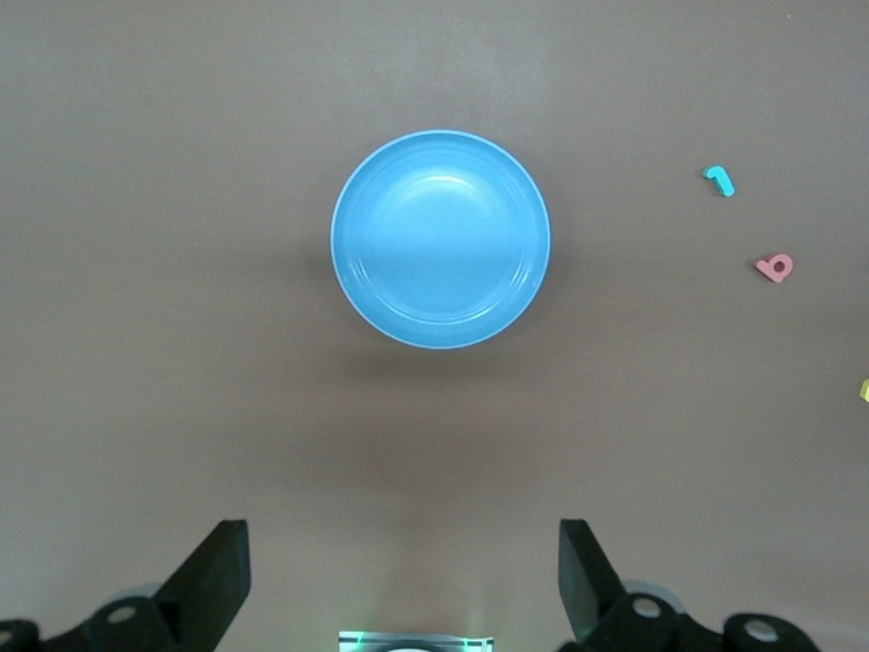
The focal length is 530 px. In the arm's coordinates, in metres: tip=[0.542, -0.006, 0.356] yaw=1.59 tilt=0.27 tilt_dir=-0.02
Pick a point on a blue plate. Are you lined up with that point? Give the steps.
Blue plate: pixel (441, 239)
Spot straight below the gripper: (430, 265)
Gap right in the image ≈ 0.010 m
Gap up in the image ≈ 0.024 m
Image right, in the arm's axes = (cos(yaw), sin(yaw)) = (cos(1.59), sin(1.59)) = (-0.019, 1.000)
Image up, in the arm's axes = (-sin(yaw), cos(yaw)) = (-1.000, -0.019)
Move = gap right · image right + gap up · image up = 0.010 · (-0.019, 1.000) + 0.024 · (-1.000, -0.019) = (-0.024, 0.010) m
New position = tip + move = (0.542, -0.006) + (-0.024, 0.010) = (0.518, 0.004) m
Length of the move = √((-0.024)² + 0.010²) = 0.026 m
Lined up (within 0.02 m)? 0.026 ≥ 0.02, so no
